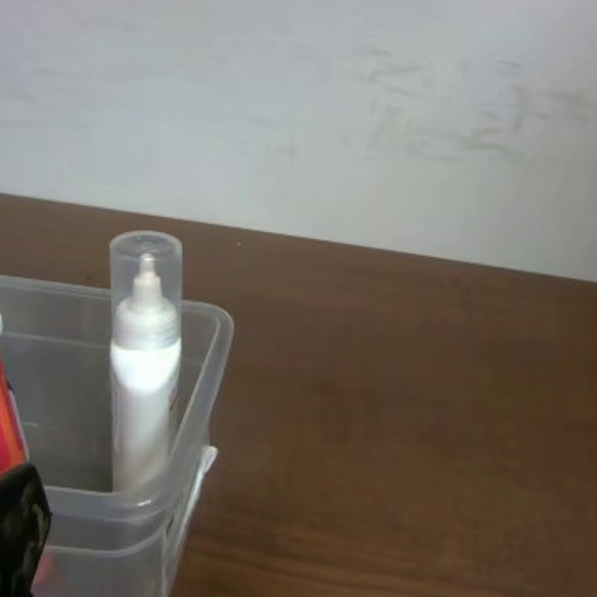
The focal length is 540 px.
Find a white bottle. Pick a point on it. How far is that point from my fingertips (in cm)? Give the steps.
Where the fingertips would meet: pixel (304, 494), depth ~ 9.5 cm
White bottle: pixel (146, 334), depth ~ 23.5 cm
Ahead = object depth - fingertip depth = 23.5 - 9.5 = 14.0 cm
Right of the fingertips ~ -6.9 cm
Down from the fingertips ~ -1.8 cm
Distance = sqrt(ahead**2 + right**2 + down**2) = sqrt(14.0**2 + (-6.9)**2 + (-1.8)**2) = 15.7 cm
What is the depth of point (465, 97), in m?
0.54
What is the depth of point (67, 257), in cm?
53.1
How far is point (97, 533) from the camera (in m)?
0.18
